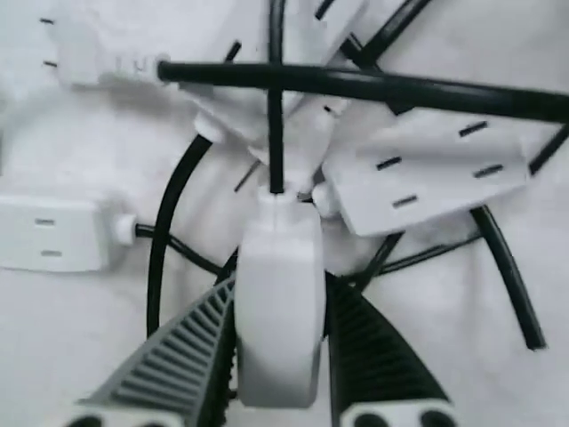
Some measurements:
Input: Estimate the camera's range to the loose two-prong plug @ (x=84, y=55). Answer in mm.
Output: 118
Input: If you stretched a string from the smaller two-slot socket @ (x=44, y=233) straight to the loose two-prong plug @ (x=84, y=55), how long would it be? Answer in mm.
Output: 60
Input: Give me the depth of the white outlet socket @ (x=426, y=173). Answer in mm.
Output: 111
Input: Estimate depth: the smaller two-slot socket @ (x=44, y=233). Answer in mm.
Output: 136
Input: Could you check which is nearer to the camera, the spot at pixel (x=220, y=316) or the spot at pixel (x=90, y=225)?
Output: spot at pixel (x=220, y=316)
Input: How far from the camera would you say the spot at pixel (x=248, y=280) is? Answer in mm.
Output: 101
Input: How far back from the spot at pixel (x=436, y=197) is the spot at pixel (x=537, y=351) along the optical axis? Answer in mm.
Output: 30
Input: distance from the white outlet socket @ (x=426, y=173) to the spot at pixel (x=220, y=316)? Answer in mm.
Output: 68
